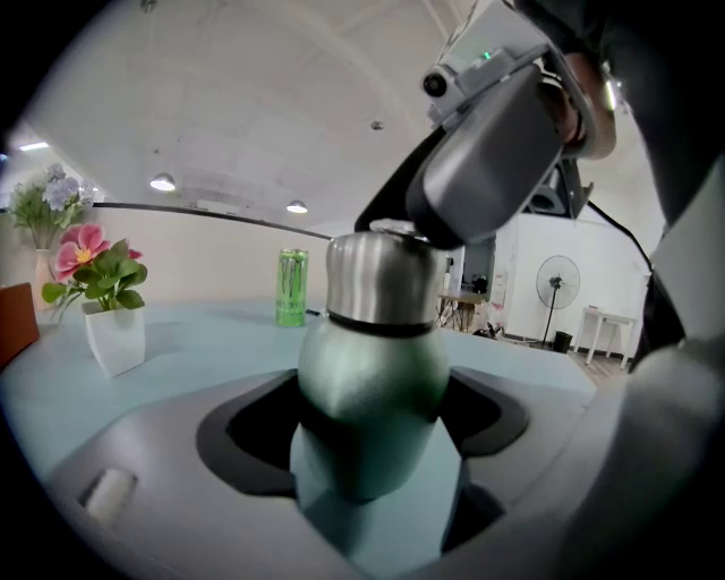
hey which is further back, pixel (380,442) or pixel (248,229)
pixel (248,229)
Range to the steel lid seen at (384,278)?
about 6.9 centimeters
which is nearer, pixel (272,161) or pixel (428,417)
pixel (428,417)
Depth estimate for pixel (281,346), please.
about 23.2 centimeters
